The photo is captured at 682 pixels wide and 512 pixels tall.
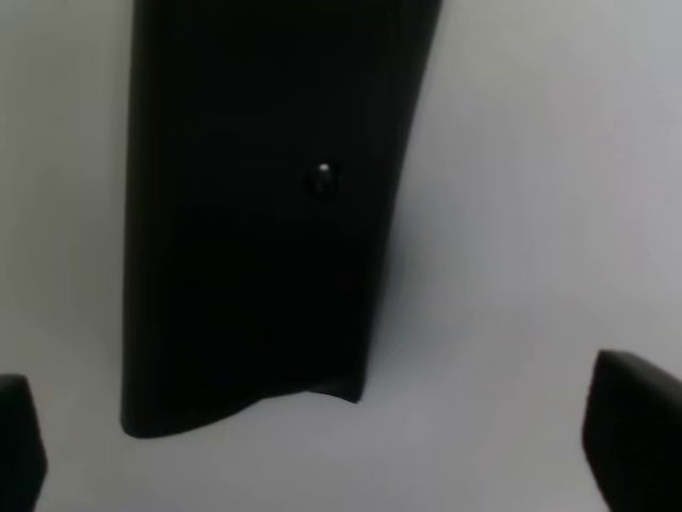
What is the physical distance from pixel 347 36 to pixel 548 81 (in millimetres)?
52

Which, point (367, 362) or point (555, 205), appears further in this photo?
point (367, 362)

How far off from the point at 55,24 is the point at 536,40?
12.5 centimetres

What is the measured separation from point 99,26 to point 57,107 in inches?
1.06

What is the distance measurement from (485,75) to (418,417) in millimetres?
111

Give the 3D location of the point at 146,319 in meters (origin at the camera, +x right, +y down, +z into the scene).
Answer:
(-0.059, 0.015, 0.192)

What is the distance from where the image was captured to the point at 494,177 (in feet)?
0.589

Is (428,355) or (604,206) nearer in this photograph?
(604,206)

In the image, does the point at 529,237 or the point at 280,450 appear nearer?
the point at 529,237

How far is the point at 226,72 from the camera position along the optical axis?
0.525 ft

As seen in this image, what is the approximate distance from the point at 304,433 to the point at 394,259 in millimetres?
74

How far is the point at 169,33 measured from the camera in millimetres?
157

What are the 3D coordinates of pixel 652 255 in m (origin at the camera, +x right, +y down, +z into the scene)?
(0.084, -0.004, 0.182)

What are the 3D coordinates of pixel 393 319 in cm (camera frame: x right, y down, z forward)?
(1.5, 1.6, 20.5)

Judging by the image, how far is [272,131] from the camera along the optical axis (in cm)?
16.8

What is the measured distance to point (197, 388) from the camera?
20.6 centimetres

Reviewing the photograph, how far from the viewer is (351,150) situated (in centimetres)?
17.2

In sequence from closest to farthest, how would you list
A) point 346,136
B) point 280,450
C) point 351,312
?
point 346,136
point 351,312
point 280,450

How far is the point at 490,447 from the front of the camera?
21.9 cm

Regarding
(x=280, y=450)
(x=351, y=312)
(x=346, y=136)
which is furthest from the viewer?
(x=280, y=450)

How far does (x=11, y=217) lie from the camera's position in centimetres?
20.3

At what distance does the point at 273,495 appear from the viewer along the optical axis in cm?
24.3

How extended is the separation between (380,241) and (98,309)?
0.096 meters
